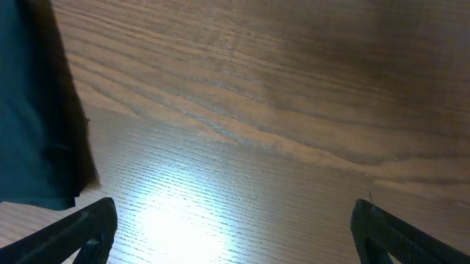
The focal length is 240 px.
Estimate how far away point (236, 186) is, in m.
0.244
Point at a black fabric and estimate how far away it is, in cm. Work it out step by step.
Pixel: (38, 168)
Opposite edges: (39, 38), (39, 205)
Size in the image = 205 - 38 = 167 px
True size ≈ 17.9 cm
Distance = focal length · true size / size in the image = 240 · 17.9 / 167 = 25.7 cm
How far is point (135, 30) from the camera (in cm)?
24.5
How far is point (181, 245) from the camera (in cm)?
25.2
